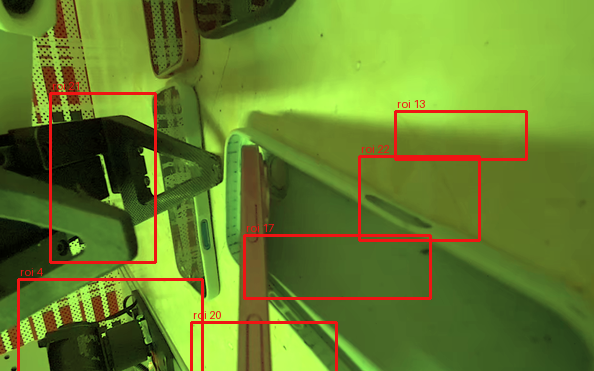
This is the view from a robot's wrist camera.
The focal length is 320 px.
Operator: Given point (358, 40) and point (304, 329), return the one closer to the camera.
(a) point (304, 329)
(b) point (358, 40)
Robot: b
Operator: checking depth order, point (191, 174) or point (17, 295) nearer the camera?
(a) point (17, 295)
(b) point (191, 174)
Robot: a
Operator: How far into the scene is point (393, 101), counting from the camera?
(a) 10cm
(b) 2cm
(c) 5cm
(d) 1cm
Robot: a
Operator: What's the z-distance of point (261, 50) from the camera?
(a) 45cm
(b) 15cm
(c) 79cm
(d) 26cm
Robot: b
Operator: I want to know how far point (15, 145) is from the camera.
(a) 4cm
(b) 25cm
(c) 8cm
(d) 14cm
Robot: d
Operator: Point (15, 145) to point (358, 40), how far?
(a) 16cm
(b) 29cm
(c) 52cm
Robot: a
